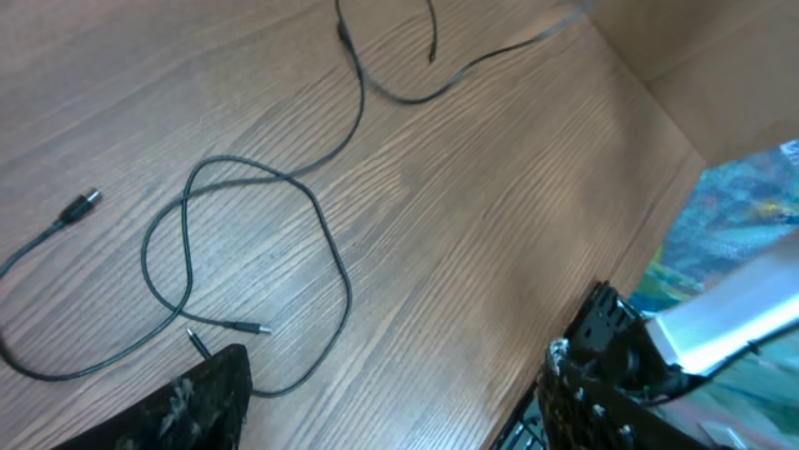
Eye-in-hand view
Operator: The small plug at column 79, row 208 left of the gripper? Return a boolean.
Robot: true
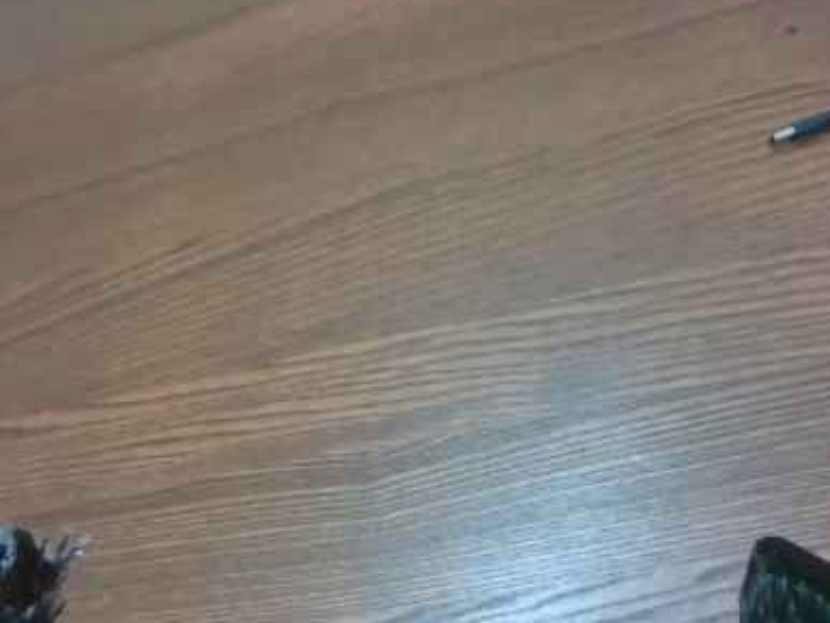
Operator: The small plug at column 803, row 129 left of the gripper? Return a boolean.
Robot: false
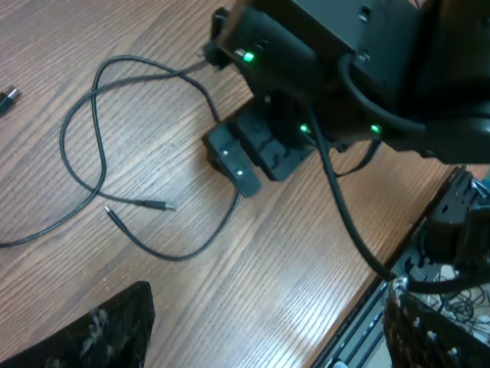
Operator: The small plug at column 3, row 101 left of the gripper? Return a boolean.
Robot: true
